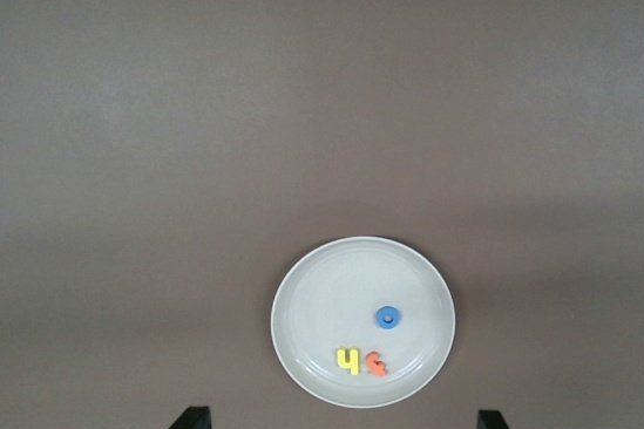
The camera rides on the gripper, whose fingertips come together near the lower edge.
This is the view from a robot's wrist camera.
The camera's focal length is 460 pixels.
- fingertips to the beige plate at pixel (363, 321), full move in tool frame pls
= 0.3 cm to the left, 5.5 cm down, 34.2 cm forward
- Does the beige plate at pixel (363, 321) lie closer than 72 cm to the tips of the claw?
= yes
